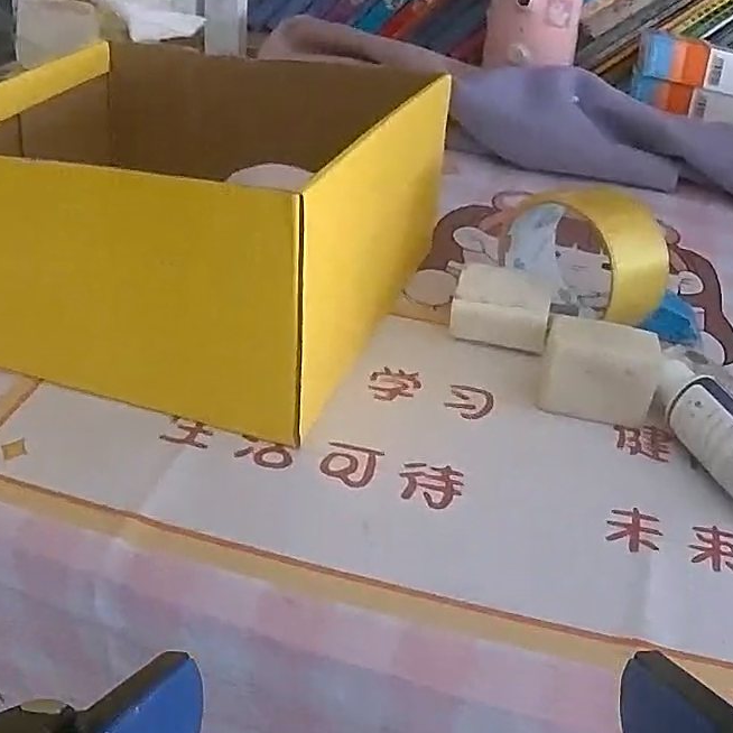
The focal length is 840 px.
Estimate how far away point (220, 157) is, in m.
0.49
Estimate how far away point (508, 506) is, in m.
0.34
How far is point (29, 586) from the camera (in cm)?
30.5
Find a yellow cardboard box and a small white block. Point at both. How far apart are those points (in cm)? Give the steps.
Yellow cardboard box: pixel (64, 228), depth ≈ 31.2 cm
Small white block: pixel (600, 370), depth ≈ 36.9 cm
Difference across the image ≈ 23.3 cm
Depth difference = 36.9 - 31.2 = 5.7 cm
Straight-line distance = sqrt(difference across the image^2 + depth difference^2) = sqrt(23.3^2 + 5.7^2) = 24.0 cm
